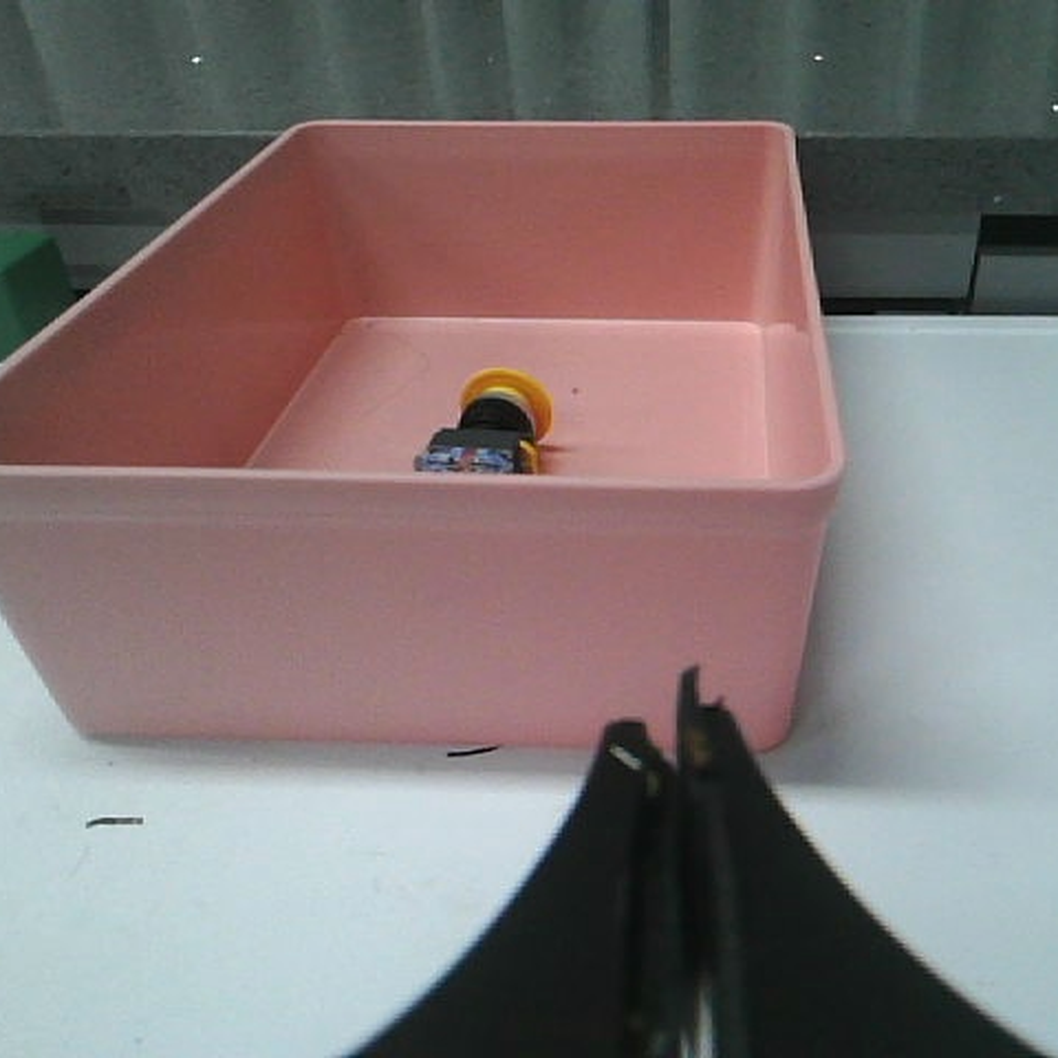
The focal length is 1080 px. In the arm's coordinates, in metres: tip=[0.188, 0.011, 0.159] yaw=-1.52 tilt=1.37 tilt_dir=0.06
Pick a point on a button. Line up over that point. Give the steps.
Button: at (486, 430)
Where the gripper would land: below the image
Error right in the image: about -0.073 m
Error up in the image: about 0.284 m
Image right, in the arm's axes = (cos(yaw), sin(yaw)) = (cos(-1.52), sin(-1.52)) = (0.051, -0.999)
Image up, in the arm's axes = (-sin(yaw), cos(yaw)) = (0.999, 0.051)
Move = error right * image right + error up * image up = -0.073 * (0.051, -0.999) + 0.284 * (0.999, 0.051) = (0.280, 0.087) m
Goal = tip + move = (0.188, 0.011) + (0.280, 0.087) = (0.468, 0.098) m
Length of the move = sqrt(0.280^2 + 0.087^2) = 0.293 m
Lined up to begin with (within 0.02 m)? 0.293 >= 0.02, so no
